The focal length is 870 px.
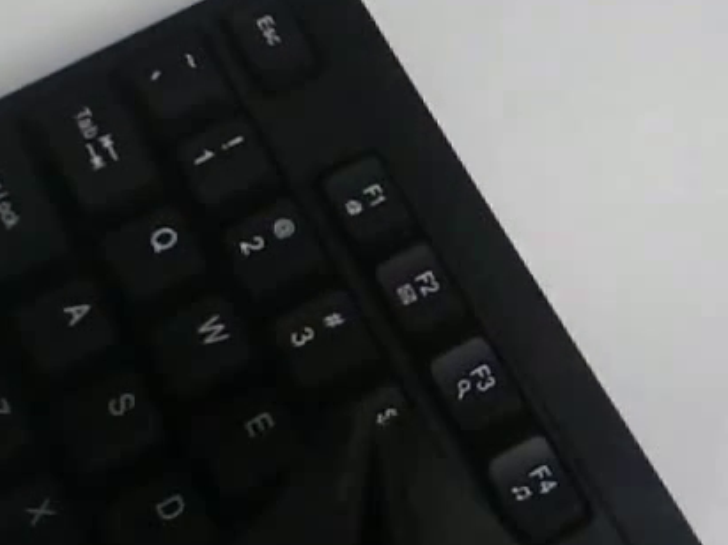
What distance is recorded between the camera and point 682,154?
17.8cm

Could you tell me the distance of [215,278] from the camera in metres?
0.15

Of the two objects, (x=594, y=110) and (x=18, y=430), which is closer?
(x=18, y=430)

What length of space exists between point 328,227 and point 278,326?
0.066 feet

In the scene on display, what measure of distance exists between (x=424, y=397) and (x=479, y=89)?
0.07 m

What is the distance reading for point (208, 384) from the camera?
0.488 ft

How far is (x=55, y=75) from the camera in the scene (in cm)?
16.7

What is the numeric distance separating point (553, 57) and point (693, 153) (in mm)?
35

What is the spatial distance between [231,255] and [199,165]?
1.8 cm

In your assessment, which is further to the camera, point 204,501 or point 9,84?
point 9,84

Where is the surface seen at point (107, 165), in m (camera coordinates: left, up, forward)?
(0.047, 0.019, 0.159)

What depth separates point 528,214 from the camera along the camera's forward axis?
174 millimetres

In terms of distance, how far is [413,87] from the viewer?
164 mm

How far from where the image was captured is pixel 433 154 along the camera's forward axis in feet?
0.53

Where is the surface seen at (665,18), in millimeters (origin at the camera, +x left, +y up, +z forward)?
(-63, 54, 186)

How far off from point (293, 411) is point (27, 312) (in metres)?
0.05

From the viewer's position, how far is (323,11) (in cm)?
16.8

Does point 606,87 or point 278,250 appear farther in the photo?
point 606,87

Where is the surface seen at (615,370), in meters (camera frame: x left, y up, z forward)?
(-0.048, -0.019, 0.166)

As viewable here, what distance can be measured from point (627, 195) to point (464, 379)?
56 millimetres

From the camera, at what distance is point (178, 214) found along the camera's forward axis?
0.513ft
